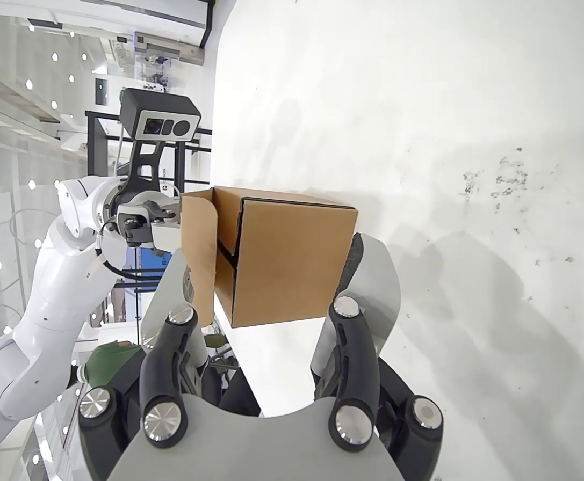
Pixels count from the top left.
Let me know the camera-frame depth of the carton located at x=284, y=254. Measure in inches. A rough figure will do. 6
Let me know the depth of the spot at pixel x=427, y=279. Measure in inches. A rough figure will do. 5
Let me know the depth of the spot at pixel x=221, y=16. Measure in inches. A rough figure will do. 120
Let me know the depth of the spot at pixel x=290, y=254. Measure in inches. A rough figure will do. 6
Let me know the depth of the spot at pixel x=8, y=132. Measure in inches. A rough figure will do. 142
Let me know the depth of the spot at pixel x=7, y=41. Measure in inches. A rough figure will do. 118
